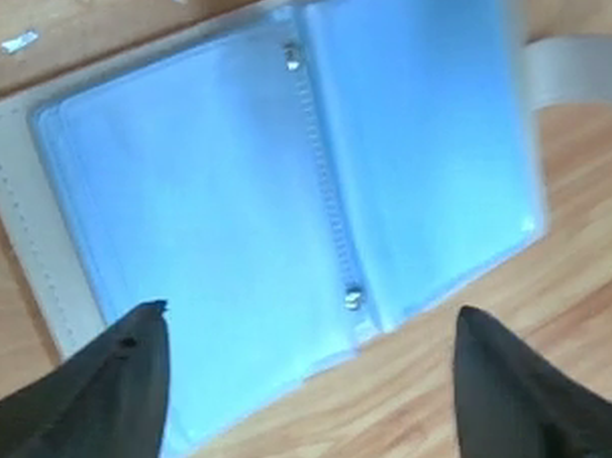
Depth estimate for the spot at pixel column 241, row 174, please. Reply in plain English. About 22 centimeters from the camera.
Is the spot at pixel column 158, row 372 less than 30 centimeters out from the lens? yes
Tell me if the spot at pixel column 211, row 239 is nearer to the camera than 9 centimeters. no
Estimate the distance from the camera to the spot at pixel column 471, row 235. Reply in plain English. Looks like 26 centimeters.
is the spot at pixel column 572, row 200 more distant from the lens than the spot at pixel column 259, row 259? yes
